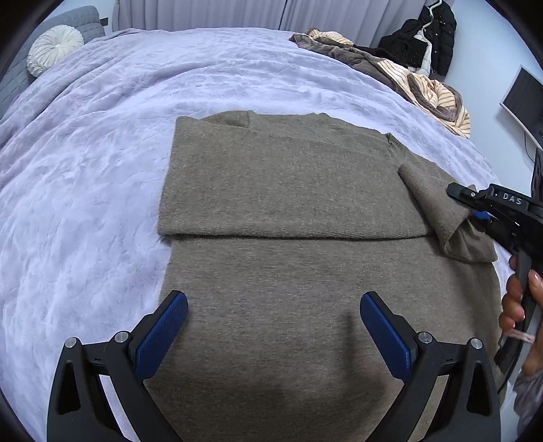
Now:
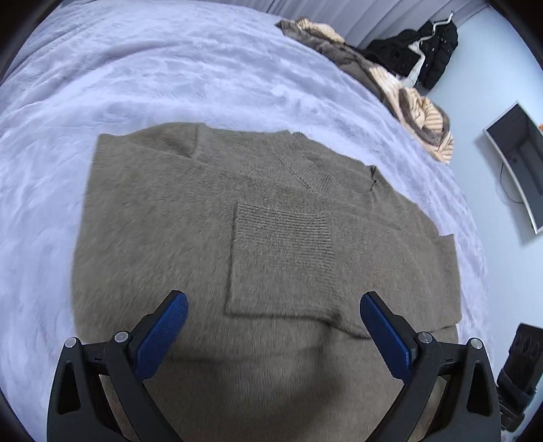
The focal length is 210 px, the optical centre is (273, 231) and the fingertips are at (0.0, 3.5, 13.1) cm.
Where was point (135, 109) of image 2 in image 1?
[198, 106]
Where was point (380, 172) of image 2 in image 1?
[395, 137]
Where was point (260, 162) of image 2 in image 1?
[296, 131]
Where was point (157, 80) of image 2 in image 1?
[208, 88]
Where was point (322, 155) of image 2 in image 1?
[342, 126]
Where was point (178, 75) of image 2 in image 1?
[224, 84]
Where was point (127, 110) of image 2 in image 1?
[191, 106]
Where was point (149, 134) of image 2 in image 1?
[213, 118]
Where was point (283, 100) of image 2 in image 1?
[307, 94]
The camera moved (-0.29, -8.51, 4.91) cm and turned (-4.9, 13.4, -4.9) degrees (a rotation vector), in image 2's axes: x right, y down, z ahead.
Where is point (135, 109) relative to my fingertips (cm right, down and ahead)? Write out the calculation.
Match in image 1: (198, 106)
Lens distortion: too large to triangulate
Estimated depth ≈ 15.0 cm
Right of the camera ≈ -13.9 cm
Down from the camera ≈ -12.2 cm
Offset = (right, down, depth) - fingertips = (-13.9, -12.2, 15.0) - (0.0, 3.5, 13.1) = (-13.9, -15.7, 1.9) cm
Would closing now pinch that exact spot? no
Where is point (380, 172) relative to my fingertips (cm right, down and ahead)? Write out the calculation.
Match in image 1: (395, 137)
Lens distortion: too large to triangulate
Estimated depth ≈ 26.1 cm
Right of the camera ≈ 15.2 cm
Down from the camera ≈ -8.4 cm
Offset = (right, down, depth) - fingertips = (15.2, -8.4, 26.1) - (0.0, 3.5, 13.1) = (15.2, -11.9, 13.0) cm
Would closing now pinch that exact spot? no
